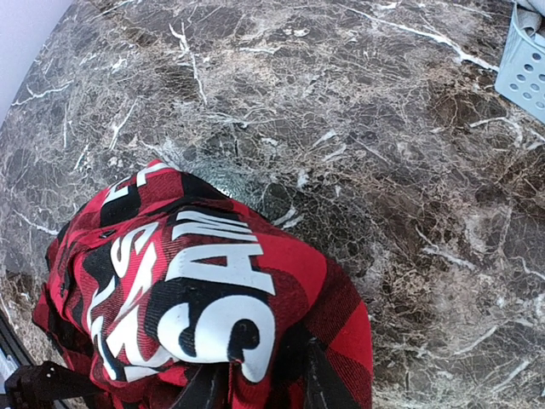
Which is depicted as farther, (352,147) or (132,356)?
(352,147)

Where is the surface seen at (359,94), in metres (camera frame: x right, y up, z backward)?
(0.085, 0.099, -0.239)

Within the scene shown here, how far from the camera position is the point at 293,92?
258mm

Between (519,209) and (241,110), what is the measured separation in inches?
10.57

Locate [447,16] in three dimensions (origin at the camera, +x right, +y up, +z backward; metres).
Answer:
(0.197, 0.203, -0.226)

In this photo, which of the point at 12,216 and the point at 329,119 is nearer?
the point at 329,119

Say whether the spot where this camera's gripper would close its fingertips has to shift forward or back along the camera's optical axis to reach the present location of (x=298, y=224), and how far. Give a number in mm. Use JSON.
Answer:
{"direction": "forward", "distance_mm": 139}

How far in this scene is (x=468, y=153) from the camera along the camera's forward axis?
0.659 feet

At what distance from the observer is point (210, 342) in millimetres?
71

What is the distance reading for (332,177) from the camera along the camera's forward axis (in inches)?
9.14

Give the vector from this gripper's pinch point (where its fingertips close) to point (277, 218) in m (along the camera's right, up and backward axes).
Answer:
(0.010, 0.041, -0.145)

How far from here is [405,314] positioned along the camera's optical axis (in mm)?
194

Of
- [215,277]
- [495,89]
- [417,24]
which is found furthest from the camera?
[417,24]

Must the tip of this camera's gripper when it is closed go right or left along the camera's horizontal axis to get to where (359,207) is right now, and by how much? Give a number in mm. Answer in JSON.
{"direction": "right", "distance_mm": 74}

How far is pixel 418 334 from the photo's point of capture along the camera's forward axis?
0.187 metres

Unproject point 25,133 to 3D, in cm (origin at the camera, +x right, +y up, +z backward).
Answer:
(-45.1, 13.5, -41.1)

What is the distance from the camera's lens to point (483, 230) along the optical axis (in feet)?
0.613

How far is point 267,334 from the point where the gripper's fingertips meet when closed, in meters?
0.022

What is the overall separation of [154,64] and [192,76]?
73mm

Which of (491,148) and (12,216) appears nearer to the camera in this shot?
(491,148)

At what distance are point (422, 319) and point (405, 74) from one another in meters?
0.211

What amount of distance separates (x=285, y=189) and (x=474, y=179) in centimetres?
16.1

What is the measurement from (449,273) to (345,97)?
17.2 centimetres

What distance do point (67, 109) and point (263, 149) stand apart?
0.346 m

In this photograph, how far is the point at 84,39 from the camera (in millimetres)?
411

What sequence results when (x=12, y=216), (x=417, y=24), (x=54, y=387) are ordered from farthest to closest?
1. (x=12, y=216)
2. (x=417, y=24)
3. (x=54, y=387)

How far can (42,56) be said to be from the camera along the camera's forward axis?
0.473 m
